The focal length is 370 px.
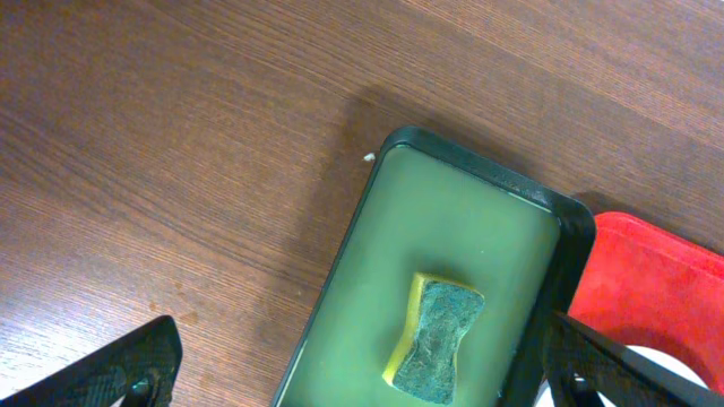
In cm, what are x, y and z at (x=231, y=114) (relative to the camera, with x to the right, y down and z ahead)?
(-11.3, -7.6, 30.8)

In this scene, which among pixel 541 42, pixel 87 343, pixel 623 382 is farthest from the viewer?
pixel 541 42

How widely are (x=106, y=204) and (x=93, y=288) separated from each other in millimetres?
68

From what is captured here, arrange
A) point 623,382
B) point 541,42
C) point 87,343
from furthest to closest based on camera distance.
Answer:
point 541,42 → point 87,343 → point 623,382

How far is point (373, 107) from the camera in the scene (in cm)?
32.3

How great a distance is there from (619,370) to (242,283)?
0.28 m

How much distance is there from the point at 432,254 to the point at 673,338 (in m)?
0.24

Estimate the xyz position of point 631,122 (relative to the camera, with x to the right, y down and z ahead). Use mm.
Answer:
(258, -79, 351)

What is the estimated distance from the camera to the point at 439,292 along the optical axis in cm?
29.2

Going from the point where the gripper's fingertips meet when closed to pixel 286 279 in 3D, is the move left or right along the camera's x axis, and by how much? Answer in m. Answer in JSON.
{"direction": "left", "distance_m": 0.064}

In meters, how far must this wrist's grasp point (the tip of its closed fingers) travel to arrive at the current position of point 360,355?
0.23

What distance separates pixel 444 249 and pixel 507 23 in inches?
8.74

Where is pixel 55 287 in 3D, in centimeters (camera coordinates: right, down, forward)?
(-24.1, 6.5, 28.4)

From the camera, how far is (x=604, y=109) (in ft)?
1.14

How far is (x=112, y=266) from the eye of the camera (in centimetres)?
28.9

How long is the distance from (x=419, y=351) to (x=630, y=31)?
36.9cm

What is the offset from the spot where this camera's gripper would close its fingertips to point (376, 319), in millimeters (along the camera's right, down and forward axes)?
(10, 62, 211)

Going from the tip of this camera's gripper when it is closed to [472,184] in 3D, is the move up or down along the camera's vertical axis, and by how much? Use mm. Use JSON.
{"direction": "up", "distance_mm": 51}

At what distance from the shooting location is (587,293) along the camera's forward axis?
12.99 inches

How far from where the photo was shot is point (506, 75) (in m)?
0.34

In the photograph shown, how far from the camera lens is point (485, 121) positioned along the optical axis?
1.095ft

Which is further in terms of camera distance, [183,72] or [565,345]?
[183,72]

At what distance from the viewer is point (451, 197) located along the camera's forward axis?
320 mm

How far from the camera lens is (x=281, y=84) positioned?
315mm

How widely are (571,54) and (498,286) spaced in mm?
233

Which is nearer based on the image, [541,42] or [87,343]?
[87,343]

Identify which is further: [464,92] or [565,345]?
[464,92]
